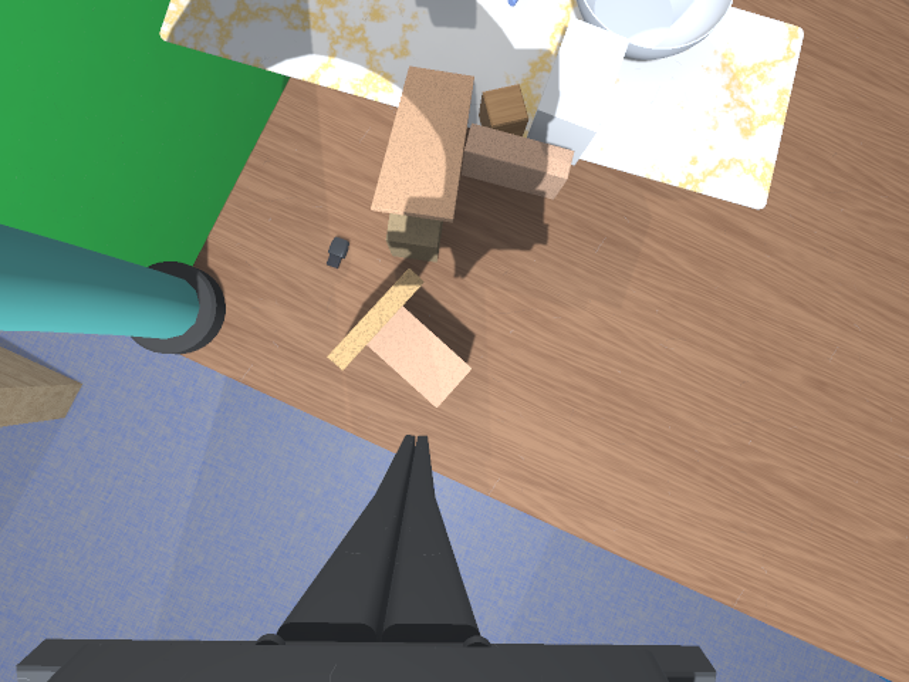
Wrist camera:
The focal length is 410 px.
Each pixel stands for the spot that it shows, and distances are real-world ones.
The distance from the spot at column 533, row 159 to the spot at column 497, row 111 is 6.1 cm.
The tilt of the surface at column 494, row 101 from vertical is 89 deg.
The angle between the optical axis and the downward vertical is 4 deg.
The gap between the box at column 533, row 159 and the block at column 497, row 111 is 0.6 cm.
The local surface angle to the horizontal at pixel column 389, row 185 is 23 deg.
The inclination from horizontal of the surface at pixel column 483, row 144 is 0 deg.
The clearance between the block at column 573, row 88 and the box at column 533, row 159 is 1.5 cm.
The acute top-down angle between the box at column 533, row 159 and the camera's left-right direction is 14 deg.
